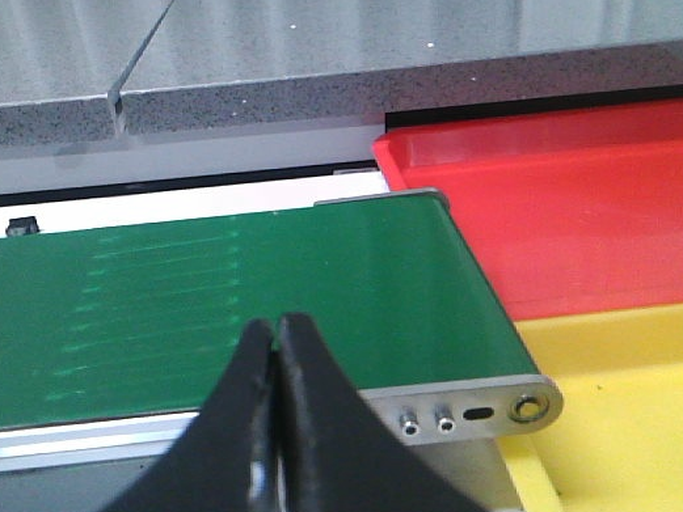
(1) How far forward, along the gripper's axis, is the yellow tray at (614,458) from the tips of the jaws, in inches? Reply in plain English.
Solution: 5.3 inches more.
(2) Still short of the red tray at (573,201) after the jaws advance 9.6 inches straight ahead? Write 1 for yes and 0 for no.
Solution: 1
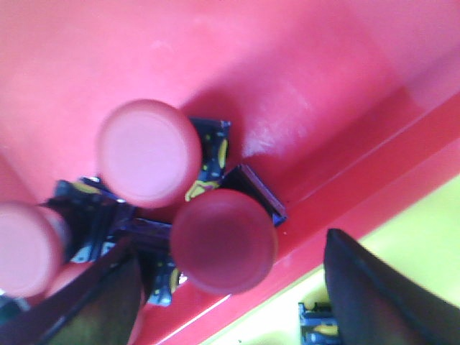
(3) How far forward, along the gripper's axis, is the red plastic tray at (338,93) from the tips of the jaws, in inches? Reply in plain English.
Solution: 3.4 inches more.
